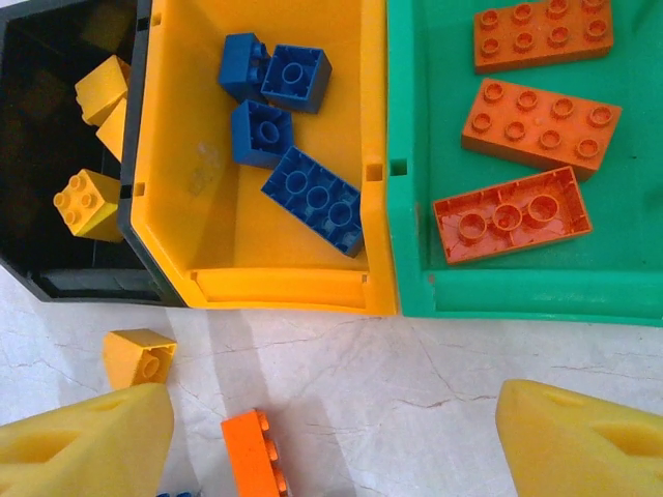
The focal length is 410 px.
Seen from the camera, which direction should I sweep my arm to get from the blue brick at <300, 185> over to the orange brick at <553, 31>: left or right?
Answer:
Right
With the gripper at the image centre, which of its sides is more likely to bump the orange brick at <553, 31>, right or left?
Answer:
Right
